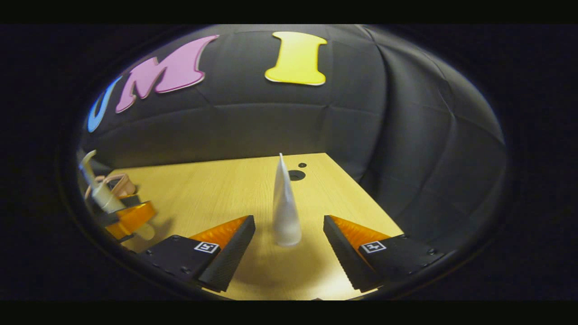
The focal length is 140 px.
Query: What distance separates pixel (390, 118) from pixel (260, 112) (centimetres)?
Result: That's roughly 46.7cm.
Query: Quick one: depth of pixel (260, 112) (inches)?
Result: Close to 12.2in.
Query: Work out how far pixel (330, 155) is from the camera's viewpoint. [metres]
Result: That's 0.466m.
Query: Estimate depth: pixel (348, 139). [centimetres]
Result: Looks like 42.3cm.
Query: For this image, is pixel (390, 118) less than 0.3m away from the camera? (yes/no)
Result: no
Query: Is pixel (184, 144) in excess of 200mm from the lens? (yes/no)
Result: yes
